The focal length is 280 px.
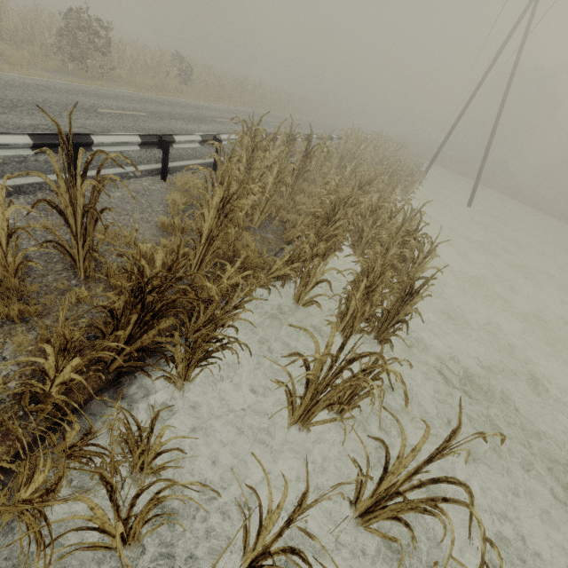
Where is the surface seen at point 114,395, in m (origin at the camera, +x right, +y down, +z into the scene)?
(-1.75, 1.15, 2.93)

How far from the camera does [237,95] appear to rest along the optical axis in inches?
920

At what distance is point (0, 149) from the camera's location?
408 cm

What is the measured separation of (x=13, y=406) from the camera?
2418 mm

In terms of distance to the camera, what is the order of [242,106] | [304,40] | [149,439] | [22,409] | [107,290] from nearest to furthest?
1. [149,439]
2. [22,409]
3. [107,290]
4. [242,106]
5. [304,40]

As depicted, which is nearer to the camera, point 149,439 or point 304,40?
point 149,439

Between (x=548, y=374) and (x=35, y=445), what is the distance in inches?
361

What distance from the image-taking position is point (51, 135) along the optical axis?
454 cm

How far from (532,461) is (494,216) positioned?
24.8 m

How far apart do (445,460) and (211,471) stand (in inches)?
123

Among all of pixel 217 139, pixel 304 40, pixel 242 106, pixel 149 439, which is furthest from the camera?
pixel 304 40

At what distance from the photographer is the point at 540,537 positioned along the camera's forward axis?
3.45 meters

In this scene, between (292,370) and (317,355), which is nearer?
(317,355)

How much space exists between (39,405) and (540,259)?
842 inches

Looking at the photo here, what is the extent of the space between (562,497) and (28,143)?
9.31 metres

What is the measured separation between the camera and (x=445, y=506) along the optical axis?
336 cm

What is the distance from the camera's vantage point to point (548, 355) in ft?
23.9

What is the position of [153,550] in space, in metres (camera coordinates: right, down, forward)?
(-1.06, 2.16, 2.30)

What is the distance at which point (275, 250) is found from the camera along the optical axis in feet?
20.4

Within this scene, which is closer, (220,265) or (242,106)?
(220,265)
